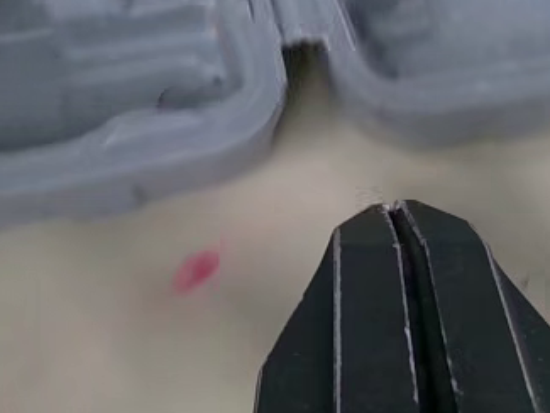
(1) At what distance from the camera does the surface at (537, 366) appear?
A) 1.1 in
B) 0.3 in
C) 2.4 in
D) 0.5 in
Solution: C
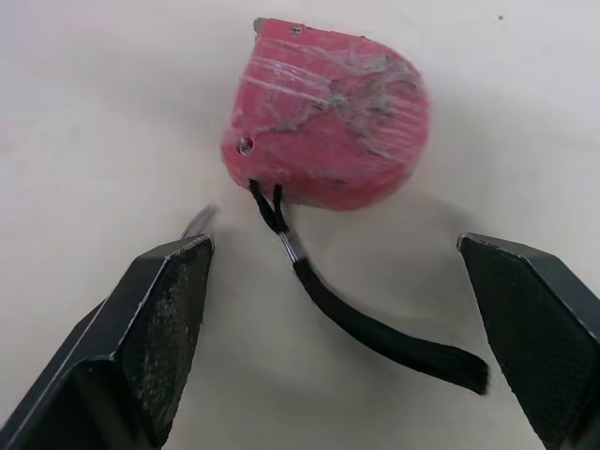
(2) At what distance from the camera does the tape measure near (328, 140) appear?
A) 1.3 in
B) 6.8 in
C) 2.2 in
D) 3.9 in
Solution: D
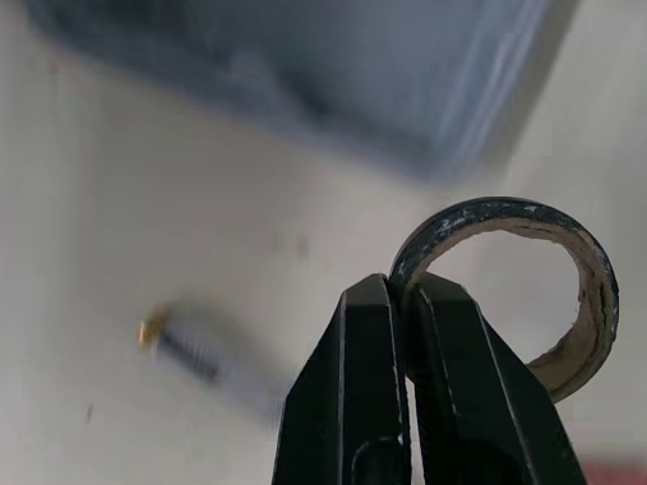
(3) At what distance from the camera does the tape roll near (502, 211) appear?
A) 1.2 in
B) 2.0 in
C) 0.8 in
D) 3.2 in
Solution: D
